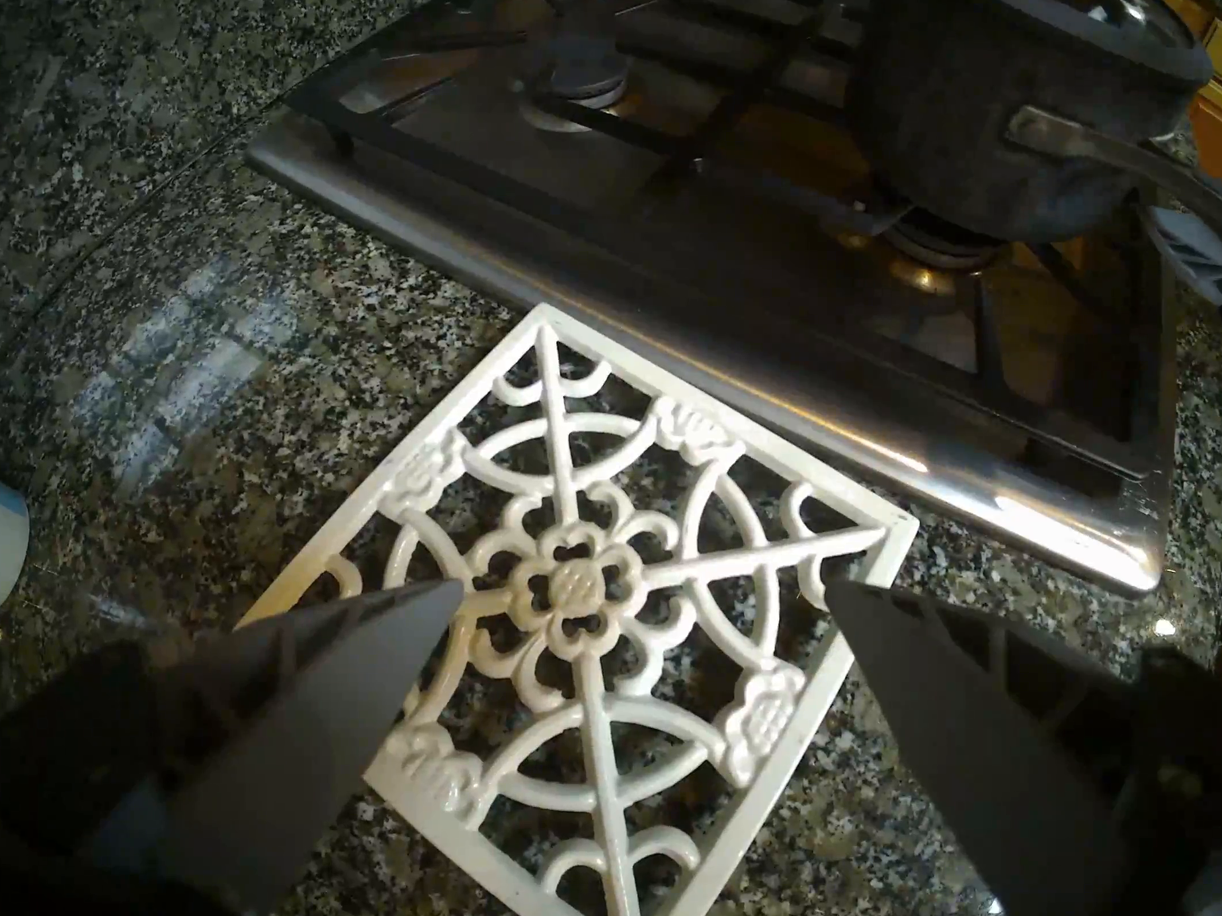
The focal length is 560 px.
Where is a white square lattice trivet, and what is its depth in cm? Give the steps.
Location: (574, 590)
Opposite edges: (427, 837), (720, 403)
Apparent span = √((720 - 427)² + (837 - 403)²) = 524 px
Real span ≈ 17.0 cm
Depth = focal length · real span / apparent span = 560 · 17.0 / 524 = 18.2 cm
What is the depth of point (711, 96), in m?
0.300
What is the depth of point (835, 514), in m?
0.198
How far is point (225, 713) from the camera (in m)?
0.062
